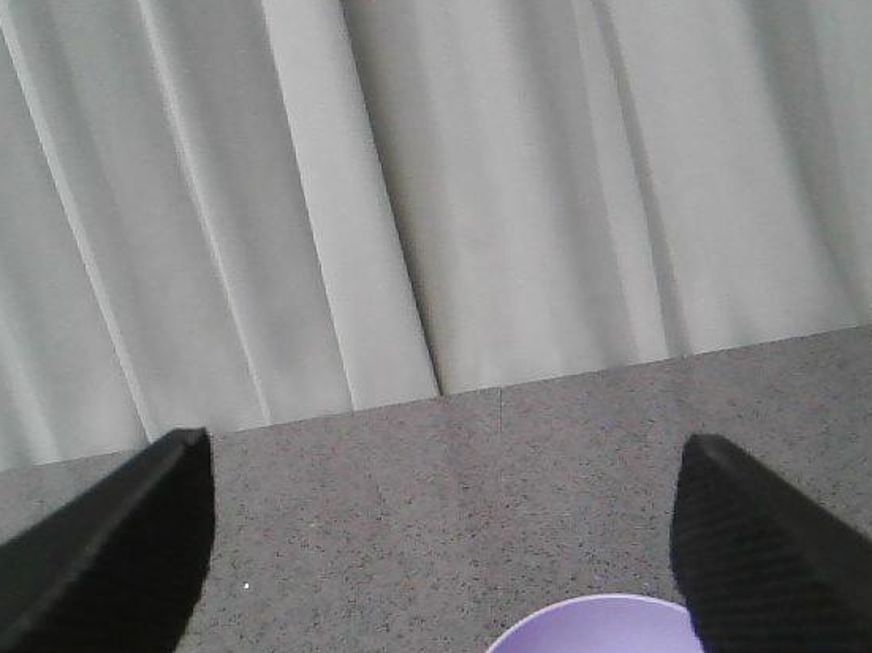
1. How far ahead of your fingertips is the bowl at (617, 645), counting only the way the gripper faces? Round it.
roughly 21 centimetres
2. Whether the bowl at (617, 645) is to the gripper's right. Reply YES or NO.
YES
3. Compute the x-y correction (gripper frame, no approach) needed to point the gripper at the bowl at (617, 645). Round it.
9 centimetres right, 24 centimetres down
